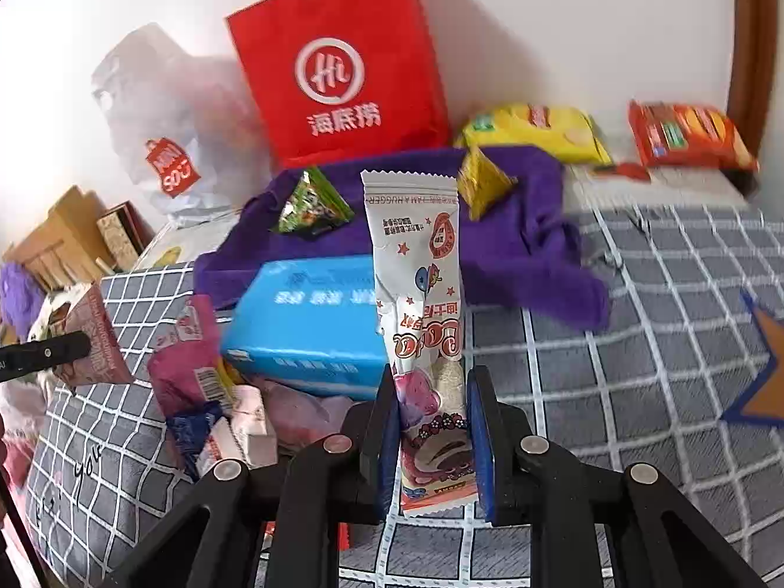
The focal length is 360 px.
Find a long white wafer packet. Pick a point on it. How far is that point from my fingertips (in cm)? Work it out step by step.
Where the fingertips would meet: pixel (439, 383), depth ≈ 12.9 cm
Long white wafer packet: pixel (411, 208), depth ≈ 9.3 cm
Ahead = object depth - fingertip depth = 9.3 - 12.9 = -3.6 cm
Right of the fingertips ≈ -0.8 cm
Down from the fingertips ≈ -5.6 cm
Distance = √(ahead² + right² + down²) = √((-3.6)² + (-0.8)² + (-5.6)²) = 6.7 cm
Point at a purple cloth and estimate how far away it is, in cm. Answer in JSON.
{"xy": [512, 262], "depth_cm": 24.5}
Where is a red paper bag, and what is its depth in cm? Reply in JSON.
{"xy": [335, 55], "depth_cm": 33.2}
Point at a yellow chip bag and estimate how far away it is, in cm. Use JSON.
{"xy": [564, 132], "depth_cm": 39.3}
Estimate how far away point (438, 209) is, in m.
0.095
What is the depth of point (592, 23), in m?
0.354
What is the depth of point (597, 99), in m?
0.433
